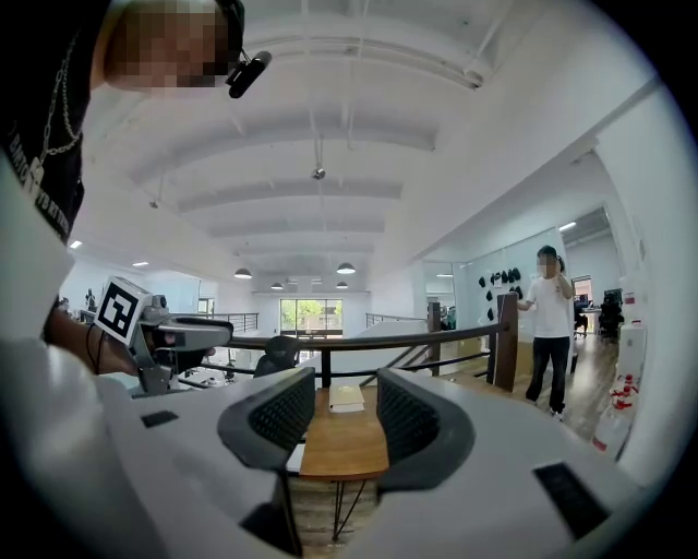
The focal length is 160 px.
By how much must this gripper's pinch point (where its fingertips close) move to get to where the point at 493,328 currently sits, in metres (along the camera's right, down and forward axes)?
(1.236, 0.298, 1.012)

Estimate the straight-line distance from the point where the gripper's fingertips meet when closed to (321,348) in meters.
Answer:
0.935

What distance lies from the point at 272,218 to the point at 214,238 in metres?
2.370

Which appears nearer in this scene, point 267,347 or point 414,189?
point 267,347

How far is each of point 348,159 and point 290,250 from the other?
357.6 centimetres

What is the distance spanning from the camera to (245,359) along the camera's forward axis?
22.590 ft

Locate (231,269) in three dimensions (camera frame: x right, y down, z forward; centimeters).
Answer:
(-416.3, -62.9, 511.8)

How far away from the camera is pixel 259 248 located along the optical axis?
5128 mm

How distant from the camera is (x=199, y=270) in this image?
408.6cm

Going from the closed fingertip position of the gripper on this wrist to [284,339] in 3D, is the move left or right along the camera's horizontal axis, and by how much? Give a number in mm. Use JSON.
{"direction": "left", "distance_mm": 352}

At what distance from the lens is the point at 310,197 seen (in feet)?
11.227

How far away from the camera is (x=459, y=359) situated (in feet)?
3.516

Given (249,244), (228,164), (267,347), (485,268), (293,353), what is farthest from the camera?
(249,244)

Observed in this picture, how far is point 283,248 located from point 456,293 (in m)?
5.370

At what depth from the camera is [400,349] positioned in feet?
8.153

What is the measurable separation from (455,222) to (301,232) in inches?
155.20

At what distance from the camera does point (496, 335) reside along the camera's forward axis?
1130 millimetres

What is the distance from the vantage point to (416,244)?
2.868 m

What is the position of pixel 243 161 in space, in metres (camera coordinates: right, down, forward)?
(-1.849, -2.209, 2.186)

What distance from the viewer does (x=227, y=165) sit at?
218.1 centimetres

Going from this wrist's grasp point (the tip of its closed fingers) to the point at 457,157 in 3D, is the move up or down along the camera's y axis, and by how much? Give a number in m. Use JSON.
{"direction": "up", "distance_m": 1.647}

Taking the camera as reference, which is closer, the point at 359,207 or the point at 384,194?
the point at 384,194

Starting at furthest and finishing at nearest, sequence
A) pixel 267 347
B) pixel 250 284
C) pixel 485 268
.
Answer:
1. pixel 250 284
2. pixel 485 268
3. pixel 267 347

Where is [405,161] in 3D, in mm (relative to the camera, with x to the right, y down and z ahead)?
(995, -2236, 2432)

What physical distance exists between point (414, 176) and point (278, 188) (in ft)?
9.098

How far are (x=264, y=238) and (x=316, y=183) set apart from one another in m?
2.682

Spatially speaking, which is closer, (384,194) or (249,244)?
(384,194)
